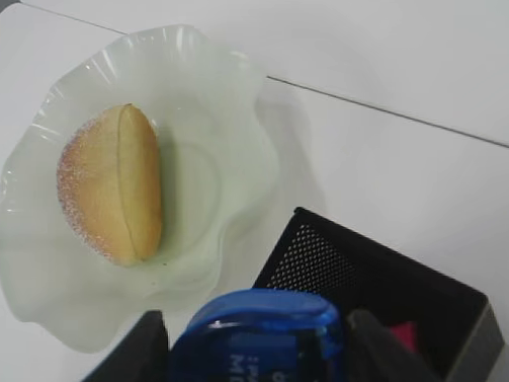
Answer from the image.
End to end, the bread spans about 106 mm.
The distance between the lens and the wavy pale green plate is 340 mm.
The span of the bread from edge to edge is 65 mm.
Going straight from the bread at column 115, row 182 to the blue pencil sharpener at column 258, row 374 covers 238 mm.
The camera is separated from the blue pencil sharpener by 102 mm.
